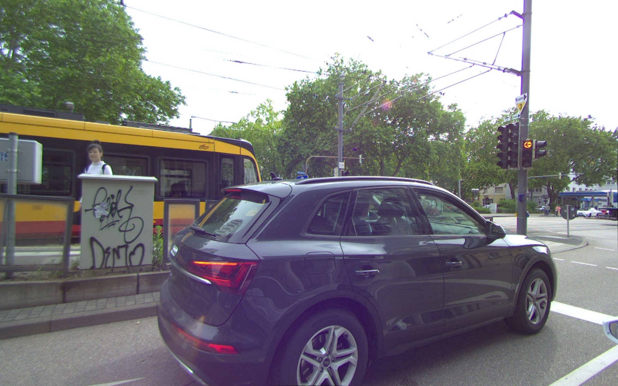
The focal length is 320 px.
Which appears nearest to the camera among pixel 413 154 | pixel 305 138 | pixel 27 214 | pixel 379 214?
pixel 379 214

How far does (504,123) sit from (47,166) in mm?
14605

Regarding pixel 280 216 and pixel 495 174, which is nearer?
pixel 280 216

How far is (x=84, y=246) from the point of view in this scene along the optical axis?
3.91 metres

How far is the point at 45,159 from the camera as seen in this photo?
8828 millimetres

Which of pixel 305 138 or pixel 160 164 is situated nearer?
pixel 160 164

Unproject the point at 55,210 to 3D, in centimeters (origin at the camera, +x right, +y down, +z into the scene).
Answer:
(-670, 39, 830)

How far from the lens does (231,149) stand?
10867mm

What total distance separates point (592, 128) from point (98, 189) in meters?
76.6

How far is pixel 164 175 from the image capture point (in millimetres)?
9765

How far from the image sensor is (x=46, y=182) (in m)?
10.1

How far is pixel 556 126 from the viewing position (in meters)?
57.7

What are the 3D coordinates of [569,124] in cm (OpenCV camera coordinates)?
(4660, -1230, 5726)

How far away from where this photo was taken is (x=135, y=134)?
9343 mm

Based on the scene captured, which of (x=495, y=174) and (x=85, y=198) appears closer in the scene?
(x=85, y=198)

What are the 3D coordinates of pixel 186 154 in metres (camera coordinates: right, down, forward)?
(-3.96, -1.24, 10.02)

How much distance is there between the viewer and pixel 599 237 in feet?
41.8

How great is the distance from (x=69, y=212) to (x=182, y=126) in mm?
6513

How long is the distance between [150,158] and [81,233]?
610 centimetres

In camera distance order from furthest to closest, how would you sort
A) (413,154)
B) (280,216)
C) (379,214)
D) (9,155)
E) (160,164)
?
(413,154)
(160,164)
(9,155)
(379,214)
(280,216)

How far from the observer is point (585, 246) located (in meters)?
9.92

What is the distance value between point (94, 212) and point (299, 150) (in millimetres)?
40867

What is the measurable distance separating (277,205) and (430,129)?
49.8m
